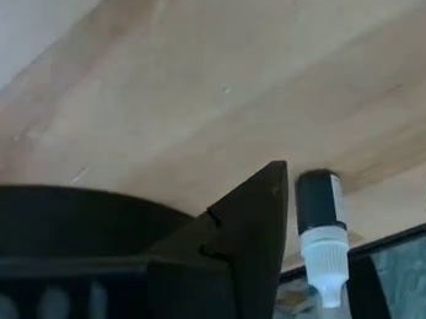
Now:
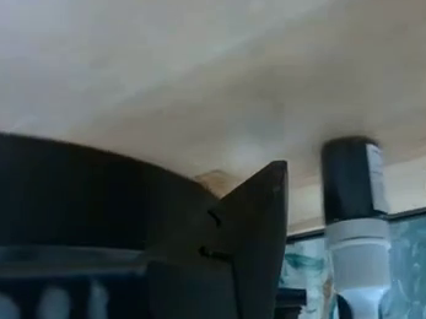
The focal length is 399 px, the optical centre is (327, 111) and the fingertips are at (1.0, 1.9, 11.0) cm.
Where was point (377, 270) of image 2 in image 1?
[339, 262]
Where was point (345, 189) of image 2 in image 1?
[314, 206]
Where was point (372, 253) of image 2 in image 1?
[335, 250]
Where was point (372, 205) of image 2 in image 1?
[335, 217]
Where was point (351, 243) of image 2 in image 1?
[320, 243]
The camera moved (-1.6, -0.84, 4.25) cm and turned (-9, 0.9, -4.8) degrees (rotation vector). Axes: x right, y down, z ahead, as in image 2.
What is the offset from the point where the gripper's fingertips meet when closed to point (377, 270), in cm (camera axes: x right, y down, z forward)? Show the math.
Match in image 1: (339, 262)
Lens distortion: small
With the camera's turn undone = (339, 262) rotated by (9, -0.9, 4.8) degrees = (323, 194)
Parallax in y = 194 - 270 = -76 px
Pixels from centre = 194 - 111 = 83 px
Depth = (focal length · move down - pixels from centre · move ahead) / parallax = (399 · (-0.84) - 83 · 4.25) / (-76) = (-335.16 - 352.75) / (-76) = -687.91 / (-76) = 9.1 cm
Right of the camera = (x - centre x) · depth / focal length = (377 - 327) · 9.1 / 399 = 1.1 cm
Down from the camera = (y - centre y) · depth / focal length = (270 - 111) · 9.1 / 399 = 3.6 cm
From the fingertips = (right, down, depth) - fingertips = (1.1, 3.6, 9.1) - (1.0, 1.9, 11.0) = (0.1, 1.7, -1.9) cm
Is that point where the fingertips would close? yes
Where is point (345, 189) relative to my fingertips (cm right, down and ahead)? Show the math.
Match in image 1: (314, 206)
Lens distortion: small
With the camera's turn undone = (314, 206) rotated by (9, -0.9, 4.8) degrees = (303, 140)
Parallax in y = 140 - 189 = -49 px
Pixels from centre = 140 - 111 = 29 px
Depth = (focal length · move down - pixels from centre · move ahead) / parallax = (399 · (-0.84) - 29 · 4.25) / (-49) = (-335.16 - 123.25) / (-49) = -458.41 / (-49) = 9.4 cm
Right of the camera = (x - centre x) · depth / focal length = (345 - 327) · 9.4 / 399 = 0.4 cm
Down from the camera = (y - centre y) · depth / focal length = (189 - 111) · 9.4 / 399 = 1.8 cm
From the fingertips = (right, down, depth) - fingertips = (0.4, 1.8, 9.4) - (1.0, 1.9, 11.0) = (-0.6, -0.1, -1.6) cm
Is that point where the fingertips would close? yes
